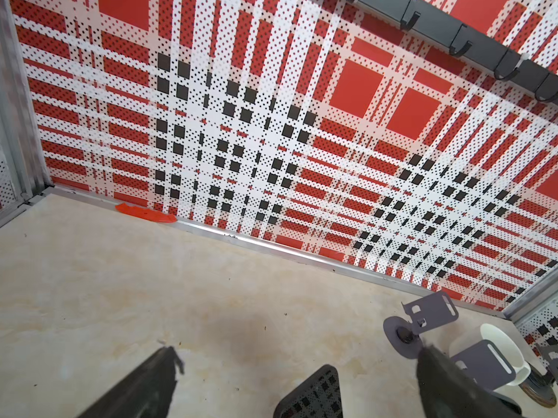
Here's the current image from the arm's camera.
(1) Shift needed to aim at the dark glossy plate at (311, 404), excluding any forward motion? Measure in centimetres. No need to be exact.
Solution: 1 cm right and 13 cm down to line up with the dark glossy plate at (311, 404).
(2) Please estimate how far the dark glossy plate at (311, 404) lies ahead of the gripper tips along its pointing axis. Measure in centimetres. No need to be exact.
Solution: It's 6 cm.
